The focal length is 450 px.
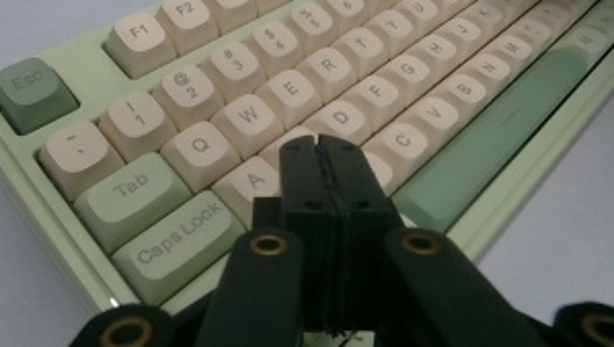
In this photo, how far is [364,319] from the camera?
0.250 ft

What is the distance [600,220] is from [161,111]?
0.17 metres

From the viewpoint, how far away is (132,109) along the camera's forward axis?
5.01 inches

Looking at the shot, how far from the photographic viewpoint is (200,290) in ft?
0.36

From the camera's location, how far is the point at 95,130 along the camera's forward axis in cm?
12.1

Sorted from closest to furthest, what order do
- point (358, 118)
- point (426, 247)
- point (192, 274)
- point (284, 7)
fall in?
1. point (426, 247)
2. point (192, 274)
3. point (358, 118)
4. point (284, 7)

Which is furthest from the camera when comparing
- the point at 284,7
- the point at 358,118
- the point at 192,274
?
the point at 284,7

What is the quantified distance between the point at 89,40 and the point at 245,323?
0.13 meters

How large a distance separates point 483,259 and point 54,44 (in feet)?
0.63

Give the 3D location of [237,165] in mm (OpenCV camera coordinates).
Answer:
(-22, -3, 135)

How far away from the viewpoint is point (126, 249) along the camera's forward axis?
111 mm

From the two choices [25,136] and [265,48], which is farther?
[265,48]

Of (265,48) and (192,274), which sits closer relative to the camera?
(192,274)

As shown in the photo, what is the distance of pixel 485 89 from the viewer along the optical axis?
16.8 cm

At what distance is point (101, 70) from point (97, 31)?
1.8 cm

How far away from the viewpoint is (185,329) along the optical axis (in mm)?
62

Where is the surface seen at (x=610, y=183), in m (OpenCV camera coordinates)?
(0.124, 0.004, 0.193)

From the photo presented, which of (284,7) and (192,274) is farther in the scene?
(284,7)

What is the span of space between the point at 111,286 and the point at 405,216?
0.271 ft

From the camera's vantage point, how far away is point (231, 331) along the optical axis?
5.3 centimetres

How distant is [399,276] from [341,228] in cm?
1.4

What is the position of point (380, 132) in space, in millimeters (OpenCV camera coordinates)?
(24, -14, 150)

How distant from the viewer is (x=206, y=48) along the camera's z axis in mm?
155
